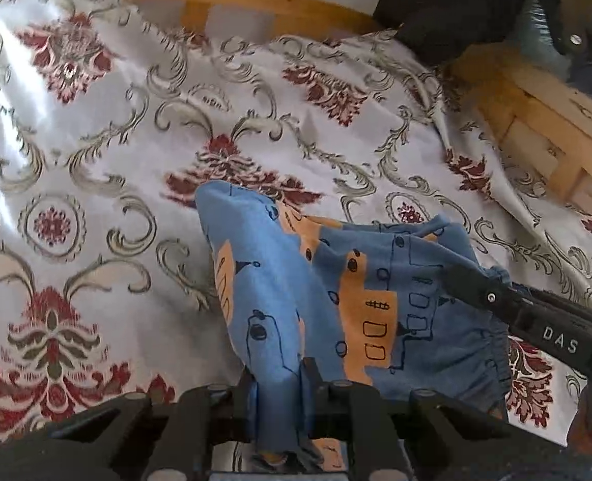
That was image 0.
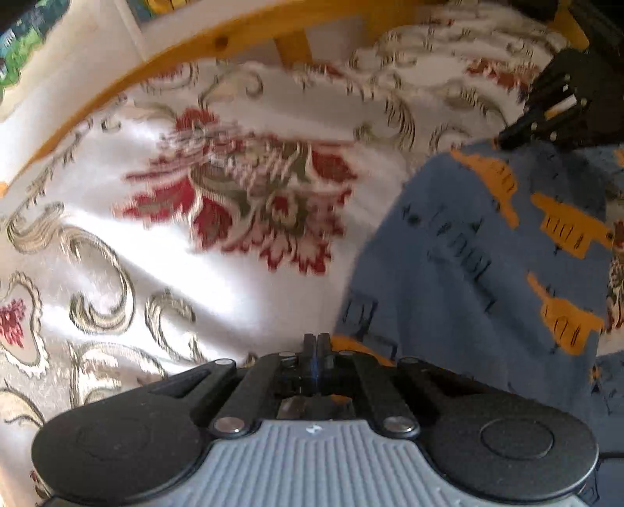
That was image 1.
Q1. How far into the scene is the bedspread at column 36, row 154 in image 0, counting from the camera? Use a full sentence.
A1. From the lens, the bedspread at column 36, row 154 in image 0 is about 324 millimetres away.

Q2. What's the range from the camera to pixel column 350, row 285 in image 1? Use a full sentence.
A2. The depth of pixel column 350, row 285 in image 1 is 193 millimetres.

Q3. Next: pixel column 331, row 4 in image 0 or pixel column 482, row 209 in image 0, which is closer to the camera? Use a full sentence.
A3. Between pixel column 331, row 4 in image 0 and pixel column 482, row 209 in image 0, the one more in the foreground is pixel column 482, row 209 in image 0.

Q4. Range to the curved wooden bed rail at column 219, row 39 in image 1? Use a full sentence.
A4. The curved wooden bed rail at column 219, row 39 in image 1 appears at a camera distance of 300 millimetres.

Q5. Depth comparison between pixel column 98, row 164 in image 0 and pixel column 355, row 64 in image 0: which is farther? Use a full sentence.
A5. Comparing pixel column 98, row 164 in image 0 with pixel column 355, row 64 in image 0, the object at greater depth is pixel column 355, row 64 in image 0.

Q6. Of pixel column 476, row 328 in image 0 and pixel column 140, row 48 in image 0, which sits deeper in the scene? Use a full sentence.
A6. As for pixel column 476, row 328 in image 0 and pixel column 140, row 48 in image 0, the farther away is pixel column 140, row 48 in image 0.

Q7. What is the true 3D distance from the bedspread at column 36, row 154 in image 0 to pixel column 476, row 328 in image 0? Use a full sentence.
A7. The distance of the bedspread at column 36, row 154 in image 0 from pixel column 476, row 328 in image 0 is about 430 millimetres.

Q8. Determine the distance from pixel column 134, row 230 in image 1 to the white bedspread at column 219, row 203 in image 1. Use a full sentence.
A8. distance from pixel column 134, row 230 in image 1 to the white bedspread at column 219, row 203 in image 1 is roughly 58 millimetres

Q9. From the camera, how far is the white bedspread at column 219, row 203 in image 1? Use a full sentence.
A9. The image puts the white bedspread at column 219, row 203 in image 1 at a depth of 178 millimetres.

